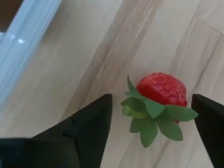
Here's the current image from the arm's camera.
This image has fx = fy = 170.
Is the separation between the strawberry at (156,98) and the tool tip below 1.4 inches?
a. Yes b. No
a
